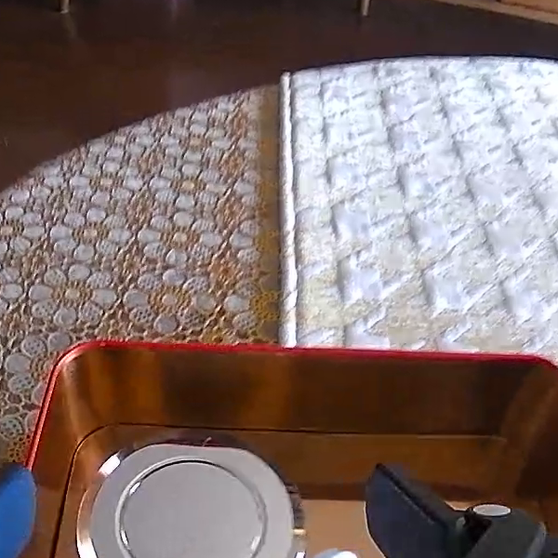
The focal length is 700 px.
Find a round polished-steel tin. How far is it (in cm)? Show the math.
Position in the image: (192, 532)
Edge pixels: (77, 537), (300, 537)
Size in the image = 300 - 77 = 223 px
Real size: about 7.3 cm
Distance = focal length * real size / size in the image = 700 * 7.3 / 223 = 22.9 cm
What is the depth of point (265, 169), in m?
0.412
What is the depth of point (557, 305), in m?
0.328
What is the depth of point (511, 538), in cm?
8.6
